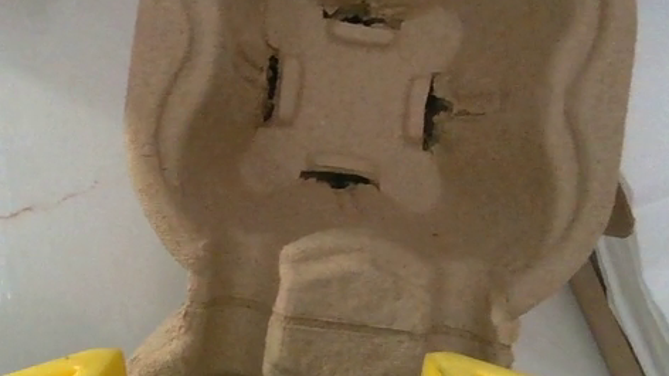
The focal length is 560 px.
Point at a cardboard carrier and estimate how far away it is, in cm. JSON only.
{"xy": [384, 92], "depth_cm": 15.6}
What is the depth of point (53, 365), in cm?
8.3
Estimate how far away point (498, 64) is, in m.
0.14
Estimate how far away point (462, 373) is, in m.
0.08
